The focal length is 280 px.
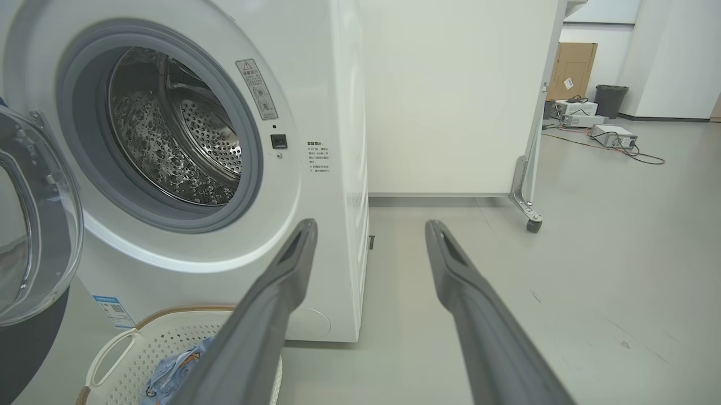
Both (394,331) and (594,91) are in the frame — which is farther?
(594,91)

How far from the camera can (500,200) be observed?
1179mm

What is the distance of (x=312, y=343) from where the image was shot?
612 mm

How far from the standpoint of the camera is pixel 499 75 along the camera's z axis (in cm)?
88.4

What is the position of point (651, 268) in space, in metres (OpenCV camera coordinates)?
(0.853, 0.201, 0.770)

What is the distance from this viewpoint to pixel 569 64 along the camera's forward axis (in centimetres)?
242.5

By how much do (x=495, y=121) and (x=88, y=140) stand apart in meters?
1.048

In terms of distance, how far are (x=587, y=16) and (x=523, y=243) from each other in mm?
2703

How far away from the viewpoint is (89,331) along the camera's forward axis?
706 mm

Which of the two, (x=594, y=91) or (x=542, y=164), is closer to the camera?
(x=542, y=164)

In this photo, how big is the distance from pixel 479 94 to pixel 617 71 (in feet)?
8.919

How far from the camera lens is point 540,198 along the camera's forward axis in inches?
46.30

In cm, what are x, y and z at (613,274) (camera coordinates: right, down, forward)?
(72.1, 21.3, 75.9)

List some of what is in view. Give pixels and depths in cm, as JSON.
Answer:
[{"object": "basket", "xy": [169, 338], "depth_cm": 54.4}]

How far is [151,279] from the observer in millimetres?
525

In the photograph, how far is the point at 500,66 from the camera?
2.858 feet

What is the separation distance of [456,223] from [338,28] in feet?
2.787
